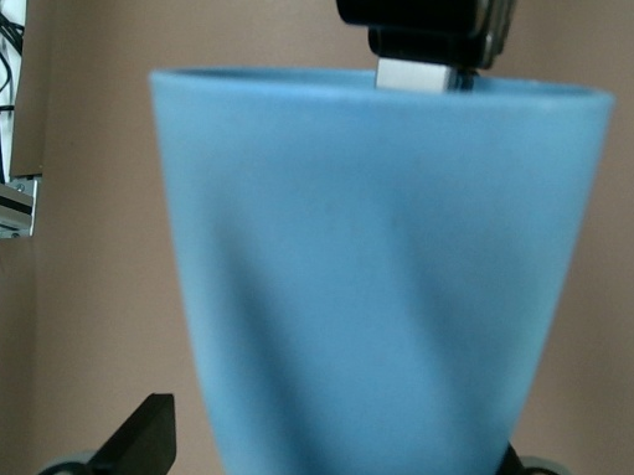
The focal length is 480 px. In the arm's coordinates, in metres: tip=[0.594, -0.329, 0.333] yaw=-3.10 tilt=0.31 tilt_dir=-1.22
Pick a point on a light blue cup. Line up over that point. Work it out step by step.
Light blue cup: pixel (374, 239)
Going straight down, the gripper lands at: (318, 405)
Gap right in the picture ≈ 0.024 m
Gap up in the picture ≈ 0.045 m
Picture right, in the arm's axes = (cos(yaw), sin(yaw)) = (cos(-3.10), sin(-3.10)) = (-0.999, -0.042)
Picture up, in the arm's axes = (-sin(yaw), cos(yaw)) = (0.042, -0.999)
Move = gap right * picture right + gap up * picture up = 0.024 * (-0.999, -0.042) + 0.045 * (0.042, -0.999) = (-0.022, -0.046) m
New position = tip + move = (0.594, -0.329) + (-0.022, -0.046) = (0.572, -0.375) m
Distance to move = sqrt((-0.022)^2 + (-0.046)^2) = 0.051 m
Lined up already (within 0.02 m)? 0.051 >= 0.02, so no
